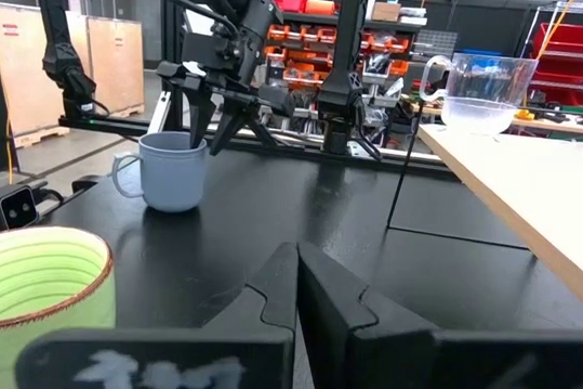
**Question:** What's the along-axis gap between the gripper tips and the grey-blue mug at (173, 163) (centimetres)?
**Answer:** The axial distance from the jaws to the grey-blue mug at (173, 163) is 31.3 centimetres.

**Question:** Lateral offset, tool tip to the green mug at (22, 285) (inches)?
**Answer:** The lateral move that lines the hand up with the green mug at (22, 285) is 6.2 inches left.

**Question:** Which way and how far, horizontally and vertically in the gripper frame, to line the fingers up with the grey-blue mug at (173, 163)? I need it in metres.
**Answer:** Aligning the claw with the grey-blue mug at (173, 163) in the gripper's frame takes 0.116 metres left and 0.056 metres down.

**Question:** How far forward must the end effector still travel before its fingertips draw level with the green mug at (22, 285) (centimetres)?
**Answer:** The approach depth from the fingertips to the green mug at (22, 285) is about 8.5 centimetres.

